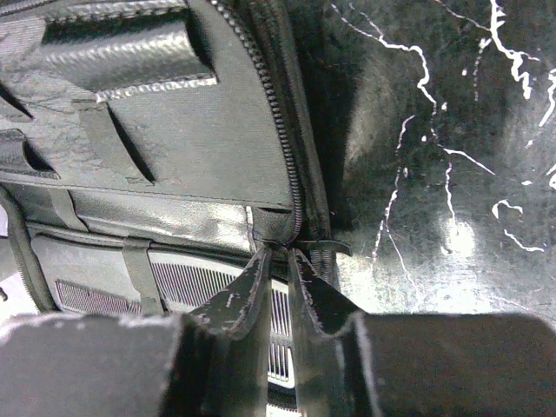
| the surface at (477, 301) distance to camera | 13.2 cm |
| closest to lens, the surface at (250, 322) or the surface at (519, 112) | The surface at (250, 322) |
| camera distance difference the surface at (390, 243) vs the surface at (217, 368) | 8.6 cm |
